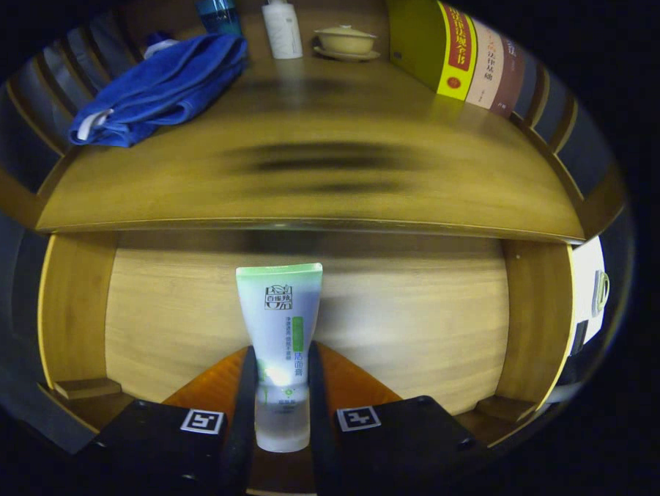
As for the tube at x=280, y=348 and the spot at x=441, y=130, the farther away is the spot at x=441, y=130.
The camera is separated from the blue towel at x=159, y=92 by 4.3 in.
The spot at x=307, y=122 lies at roughly 5.9 in from the camera.
In camera coordinates, the spot at x=216, y=165 has a depth of 5.2 in.
The range from the camera to the spot at x=234, y=180 is 5.0 in.
Relative to the camera, the spot at x=396, y=125 sits at a depth of 6.0 in.
In this image, the depth of the spot at x=143, y=216 is roughly 4.6 in.
Measured point to point, the blue towel at x=159, y=92 and the tube at x=280, y=348 are 8.8 in apart.
